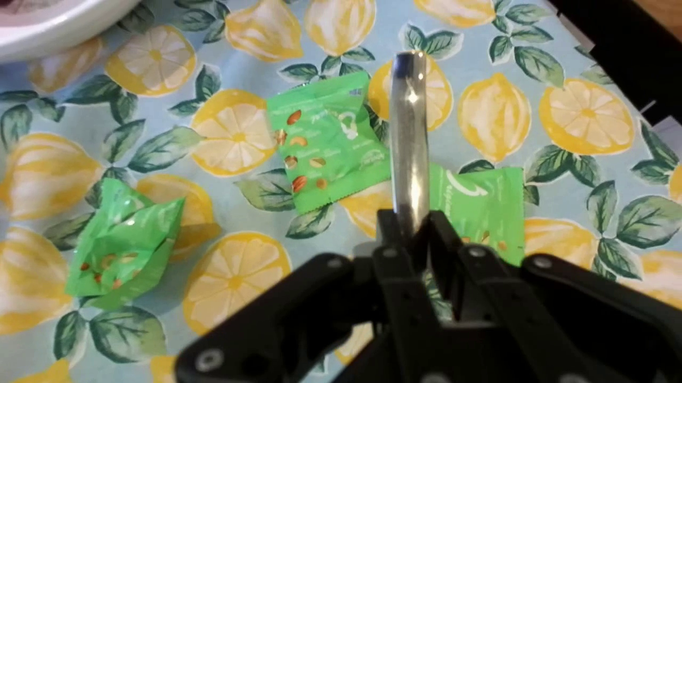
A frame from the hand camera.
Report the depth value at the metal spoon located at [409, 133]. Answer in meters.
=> 0.159
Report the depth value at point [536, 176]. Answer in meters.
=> 0.314
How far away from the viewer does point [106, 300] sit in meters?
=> 0.241
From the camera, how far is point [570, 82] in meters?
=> 0.348
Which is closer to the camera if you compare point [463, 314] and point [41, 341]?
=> point [463, 314]
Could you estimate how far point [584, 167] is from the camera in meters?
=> 0.315
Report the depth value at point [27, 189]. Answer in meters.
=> 0.283
